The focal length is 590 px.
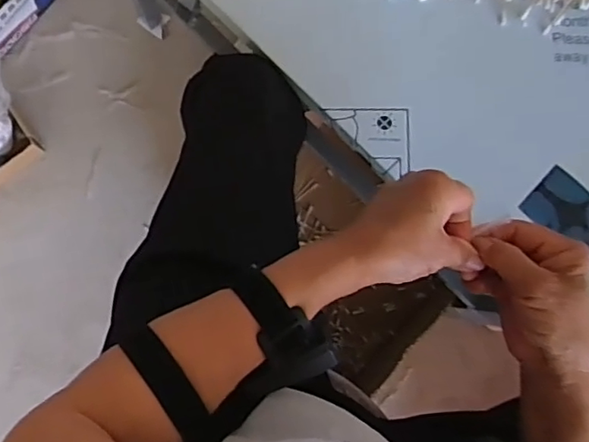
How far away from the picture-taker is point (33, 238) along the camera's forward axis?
3.210 feet

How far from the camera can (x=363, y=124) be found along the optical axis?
0.58 metres

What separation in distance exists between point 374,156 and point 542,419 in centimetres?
26.9

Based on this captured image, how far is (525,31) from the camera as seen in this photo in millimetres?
603

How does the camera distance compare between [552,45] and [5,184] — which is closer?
[552,45]

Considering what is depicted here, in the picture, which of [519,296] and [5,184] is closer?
[519,296]

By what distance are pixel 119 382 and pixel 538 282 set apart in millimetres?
275

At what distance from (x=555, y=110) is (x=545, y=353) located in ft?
1.21

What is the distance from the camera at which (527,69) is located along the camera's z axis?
0.65 metres

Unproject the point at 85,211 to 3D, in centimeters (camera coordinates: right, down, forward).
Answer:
(-35.8, -1.6, 98.5)

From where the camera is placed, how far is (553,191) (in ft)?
1.89

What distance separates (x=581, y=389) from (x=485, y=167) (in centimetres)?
48.3

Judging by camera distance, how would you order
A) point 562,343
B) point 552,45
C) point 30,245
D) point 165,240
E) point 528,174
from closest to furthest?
point 562,343, point 165,240, point 552,45, point 528,174, point 30,245

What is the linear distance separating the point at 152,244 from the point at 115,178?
51.0cm

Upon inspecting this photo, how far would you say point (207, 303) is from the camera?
36.7 cm

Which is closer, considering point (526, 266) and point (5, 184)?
point (526, 266)

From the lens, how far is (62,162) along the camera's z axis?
999 mm

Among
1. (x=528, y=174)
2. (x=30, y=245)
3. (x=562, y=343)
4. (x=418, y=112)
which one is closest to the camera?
(x=562, y=343)

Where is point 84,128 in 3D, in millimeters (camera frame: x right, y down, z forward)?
(-371, -163, 1015)

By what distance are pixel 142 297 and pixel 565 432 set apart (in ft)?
1.11

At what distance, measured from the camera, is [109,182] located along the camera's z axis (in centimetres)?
99.0

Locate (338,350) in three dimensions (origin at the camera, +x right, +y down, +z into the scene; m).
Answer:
(0.070, 0.211, 0.971)

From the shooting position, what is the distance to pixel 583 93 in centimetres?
62.3
